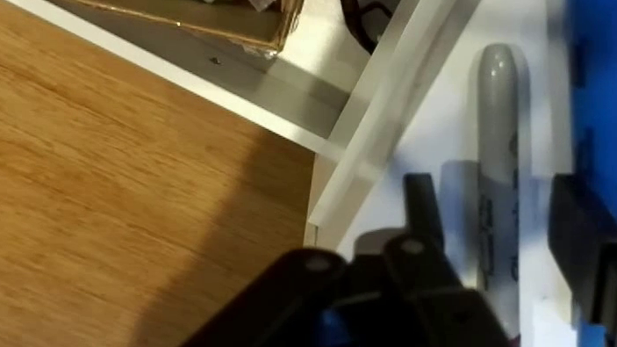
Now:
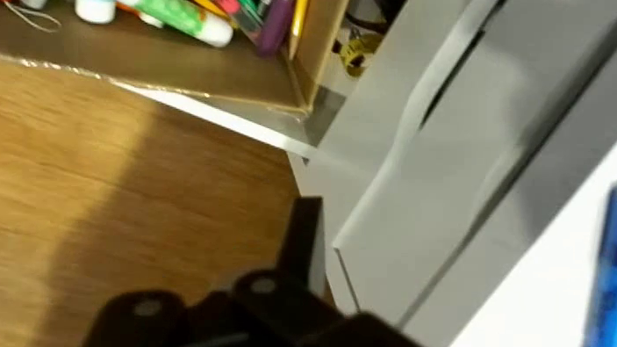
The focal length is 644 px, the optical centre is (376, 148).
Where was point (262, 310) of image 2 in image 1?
on the gripper
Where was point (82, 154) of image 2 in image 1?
[167, 217]
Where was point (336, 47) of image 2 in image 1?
hidden
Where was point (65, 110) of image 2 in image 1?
[154, 170]
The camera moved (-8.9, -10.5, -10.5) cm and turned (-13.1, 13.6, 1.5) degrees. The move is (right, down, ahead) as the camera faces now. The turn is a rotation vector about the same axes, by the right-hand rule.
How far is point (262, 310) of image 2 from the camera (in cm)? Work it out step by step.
Same point in image 1: it moves with the camera, so can't triangulate
Depth: about 10.7 cm
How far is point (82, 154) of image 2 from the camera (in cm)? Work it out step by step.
Same point in image 1: (167, 217)
Lens distortion: small
Without the rotation = (167, 217) rotated by (13.1, -13.6, -1.5) degrees = (-20, 76)
Shift in x = -20 - 82 = -102 px
Pixels from centre = -20 - 376 = -396 px
Depth = (focal length * move right - pixels from centre * move ahead) / shift = (644 * (-8.9) - (-396) * (-10.5)) / (-102) = (-5731.6 - 4158) / (-102) = -9889.6 / (-102) = 97.0 cm
